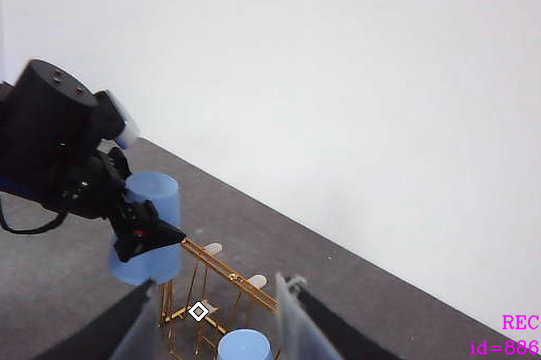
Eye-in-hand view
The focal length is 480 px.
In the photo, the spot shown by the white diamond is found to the left of the gripper.
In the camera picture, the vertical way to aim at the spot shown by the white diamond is down.
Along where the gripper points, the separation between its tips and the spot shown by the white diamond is 0.361m.
